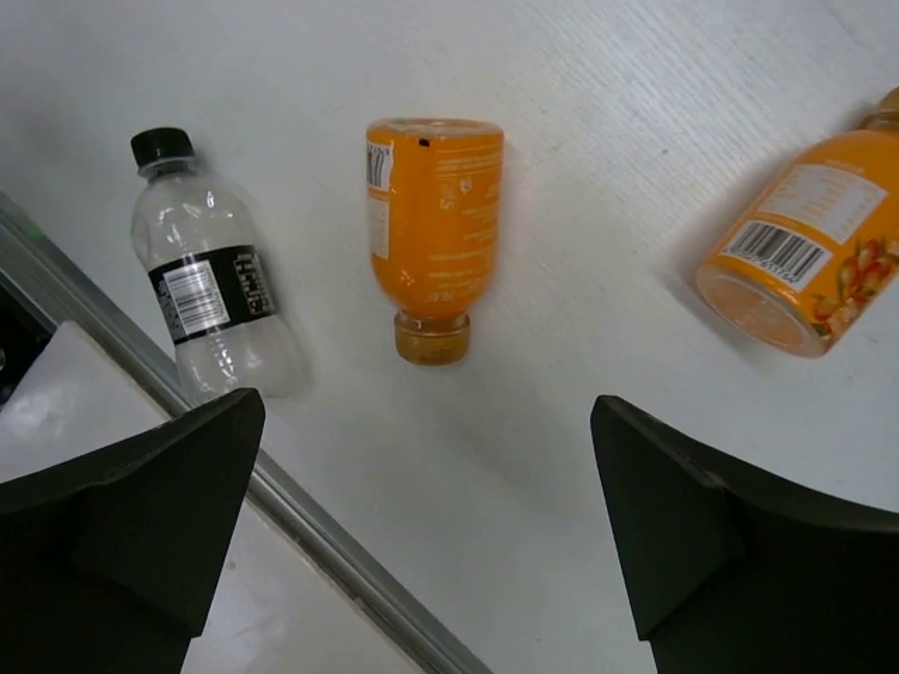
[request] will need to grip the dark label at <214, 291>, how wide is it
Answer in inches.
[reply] 2.2 inches
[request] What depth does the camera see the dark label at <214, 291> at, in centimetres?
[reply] 29.2 centimetres
